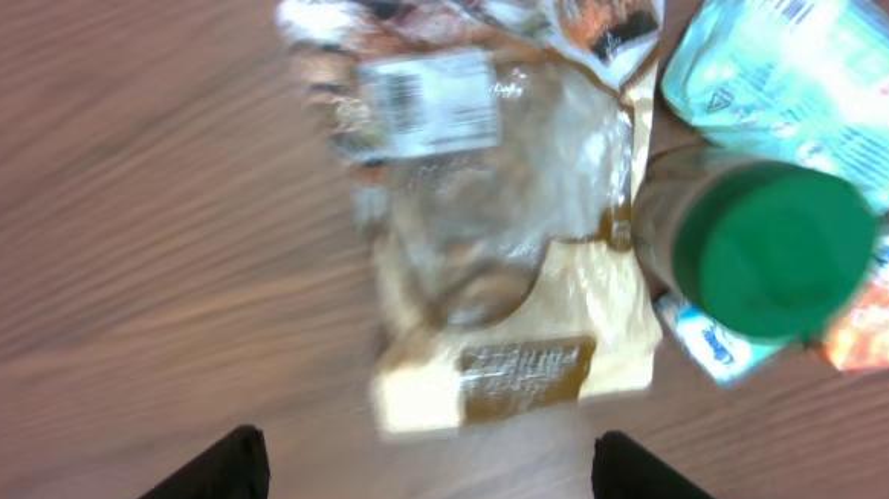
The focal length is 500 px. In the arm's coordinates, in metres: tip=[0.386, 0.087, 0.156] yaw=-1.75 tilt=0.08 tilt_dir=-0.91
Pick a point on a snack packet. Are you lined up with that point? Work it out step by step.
Snack packet: at (489, 142)
Spot straight below the gripper: (428, 234)
Offset right in the picture ≈ 0.025 m
Offset up in the picture ≈ 0.044 m
Picture right, in the arm's axes = (cos(yaw), sin(yaw)) = (cos(-1.75), sin(-1.75)) = (-0.178, -0.984)
Picture up, in the arm's axes = (-sin(yaw), cos(yaw)) = (0.984, -0.178)
Move = offset right × picture right + offset up × picture up = 0.025 × (-0.178, -0.984) + 0.044 × (0.984, -0.178) = (0.039, -0.032) m
Goal = tip + move = (0.386, 0.087) + (0.039, -0.032) = (0.425, 0.055) m
Length of the move = √(0.039² + (-0.032)²) = 0.050 m
Lined up (within 0.02 m)? 0.050 ≥ 0.02, so no
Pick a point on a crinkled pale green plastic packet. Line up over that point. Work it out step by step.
Crinkled pale green plastic packet: at (799, 78)
Spot straight below the gripper: (428, 234)
Offset right in the picture ≈ 0.151 m
Offset up in the picture ≈ 0.070 m
Picture right, in the arm's axes = (cos(yaw), sin(yaw)) = (cos(-1.75), sin(-1.75)) = (-0.178, -0.984)
Picture up, in the arm's axes = (-sin(yaw), cos(yaw)) = (0.984, -0.178)
Move = offset right × picture right + offset up × picture up = 0.151 × (-0.178, -0.984) + 0.070 × (0.984, -0.178) = (0.042, -0.161) m
Goal = tip + move = (0.386, 0.087) + (0.042, -0.161) = (0.428, -0.074) m
Length of the move = √(0.042² + (-0.161)²) = 0.166 m
Already lined up (within 0.02 m)? 0.166 ≥ 0.02, so no
